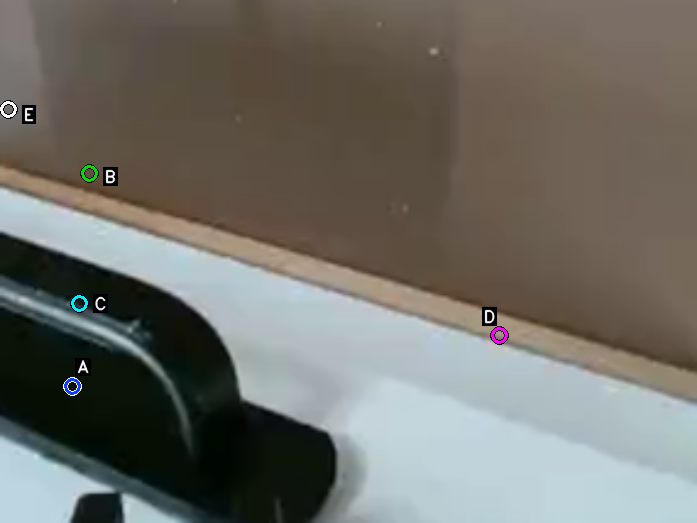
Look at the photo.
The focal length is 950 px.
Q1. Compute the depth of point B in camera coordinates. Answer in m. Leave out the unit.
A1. 0.389

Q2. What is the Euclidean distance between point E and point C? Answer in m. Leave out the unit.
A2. 0.242

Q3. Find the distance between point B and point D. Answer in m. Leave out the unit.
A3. 0.181

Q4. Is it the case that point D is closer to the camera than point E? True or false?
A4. true

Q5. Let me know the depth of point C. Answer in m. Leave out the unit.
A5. 0.180

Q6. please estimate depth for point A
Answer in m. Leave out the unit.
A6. 0.198

